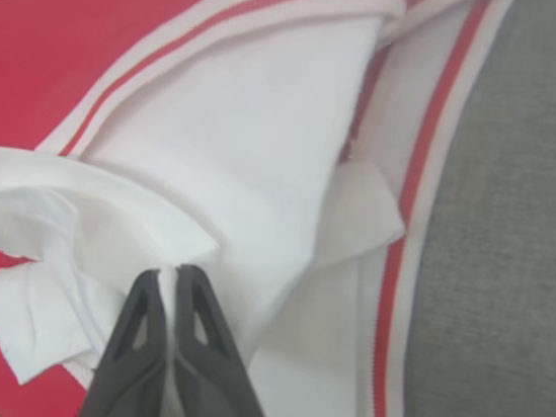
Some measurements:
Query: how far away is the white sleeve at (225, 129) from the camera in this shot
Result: 12.0 cm
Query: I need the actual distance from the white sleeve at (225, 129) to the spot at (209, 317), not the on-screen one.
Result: 5.1 cm
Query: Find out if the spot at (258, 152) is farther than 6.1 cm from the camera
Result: yes
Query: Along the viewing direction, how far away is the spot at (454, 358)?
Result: 12.3 cm
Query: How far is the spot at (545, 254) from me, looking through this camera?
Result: 11.9 cm
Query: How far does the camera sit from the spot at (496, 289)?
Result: 12.2 cm
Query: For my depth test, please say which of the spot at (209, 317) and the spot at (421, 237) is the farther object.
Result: the spot at (421, 237)
